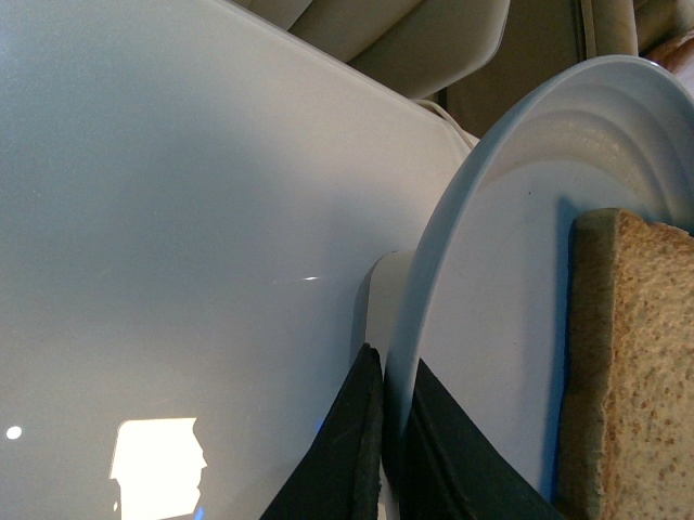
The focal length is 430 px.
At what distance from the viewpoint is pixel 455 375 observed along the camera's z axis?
0.390 feet

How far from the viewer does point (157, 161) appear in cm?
35.8

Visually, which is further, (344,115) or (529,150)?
(344,115)

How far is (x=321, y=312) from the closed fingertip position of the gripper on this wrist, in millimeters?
335

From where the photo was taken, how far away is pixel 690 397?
149 mm

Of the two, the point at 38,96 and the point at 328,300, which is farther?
the point at 328,300

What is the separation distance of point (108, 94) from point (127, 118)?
0.071 ft

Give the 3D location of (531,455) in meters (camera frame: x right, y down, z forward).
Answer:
(0.058, 0.059, 0.134)

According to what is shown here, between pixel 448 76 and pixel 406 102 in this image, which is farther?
pixel 448 76

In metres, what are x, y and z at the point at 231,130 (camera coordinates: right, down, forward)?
(-0.107, -0.127, 0.405)

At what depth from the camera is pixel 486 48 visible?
67.8 centimetres

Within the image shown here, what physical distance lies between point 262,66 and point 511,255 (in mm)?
388

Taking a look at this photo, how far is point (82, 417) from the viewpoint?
0.30 meters

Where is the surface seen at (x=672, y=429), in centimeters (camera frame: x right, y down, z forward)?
(11.0, 5.5, 14.3)

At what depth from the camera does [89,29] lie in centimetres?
33.8

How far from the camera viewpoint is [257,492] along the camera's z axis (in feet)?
1.21

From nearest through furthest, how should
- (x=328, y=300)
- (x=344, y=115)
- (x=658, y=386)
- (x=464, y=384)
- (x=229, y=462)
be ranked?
(x=464, y=384), (x=658, y=386), (x=229, y=462), (x=328, y=300), (x=344, y=115)

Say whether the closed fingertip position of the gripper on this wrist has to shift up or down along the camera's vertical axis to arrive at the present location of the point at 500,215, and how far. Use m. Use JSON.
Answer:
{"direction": "up", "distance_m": 0.037}

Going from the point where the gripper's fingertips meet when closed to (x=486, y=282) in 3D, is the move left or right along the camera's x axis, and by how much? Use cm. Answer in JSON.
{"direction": "right", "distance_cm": 3.2}

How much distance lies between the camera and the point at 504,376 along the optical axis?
0.425ft

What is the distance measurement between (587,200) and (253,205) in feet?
1.01

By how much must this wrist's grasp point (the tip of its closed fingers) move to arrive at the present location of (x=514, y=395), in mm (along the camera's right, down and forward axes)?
(43, 18, 30)

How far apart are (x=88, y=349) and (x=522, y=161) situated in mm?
309

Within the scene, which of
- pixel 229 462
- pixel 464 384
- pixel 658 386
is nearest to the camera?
pixel 464 384

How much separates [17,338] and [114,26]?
0.837 ft

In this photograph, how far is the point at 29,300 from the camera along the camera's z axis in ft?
0.95

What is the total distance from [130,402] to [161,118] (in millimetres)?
231
